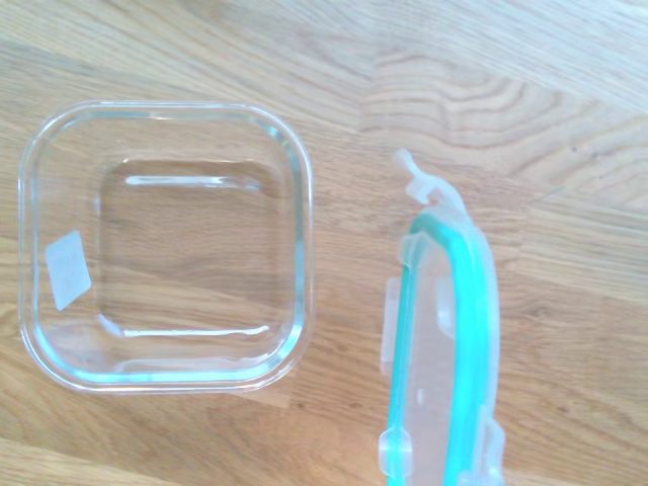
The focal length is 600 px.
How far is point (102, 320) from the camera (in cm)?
31.9
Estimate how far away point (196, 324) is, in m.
0.321
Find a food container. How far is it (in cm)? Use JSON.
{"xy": [167, 227], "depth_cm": 32.2}
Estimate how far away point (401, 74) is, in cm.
32.9
